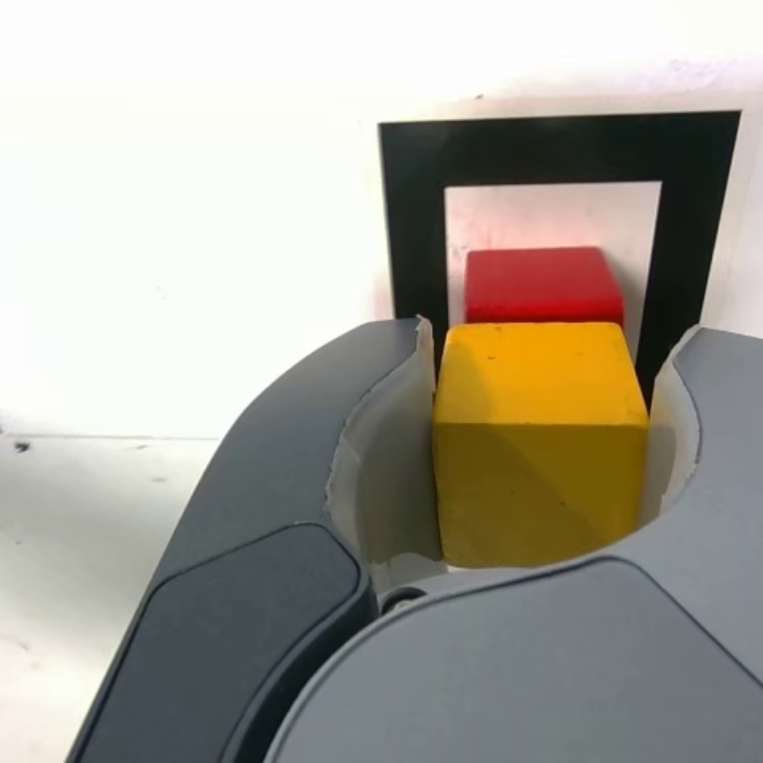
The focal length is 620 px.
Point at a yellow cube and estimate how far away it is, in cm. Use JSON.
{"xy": [539, 417], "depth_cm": 11.6}
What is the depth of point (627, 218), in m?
0.18
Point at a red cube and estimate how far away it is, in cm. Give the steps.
Location: (515, 285)
Edge pixels: (466, 283), (617, 286)
Apparent size = √((617 - 466)² + (286 - 283)²) = 151 px
Actual size ≈ 3.9 cm
Depth = focal length · actual size / apparent size = 620 · 3.9 / 151 = 16.0 cm
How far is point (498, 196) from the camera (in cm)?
18.0
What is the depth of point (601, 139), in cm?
17.0
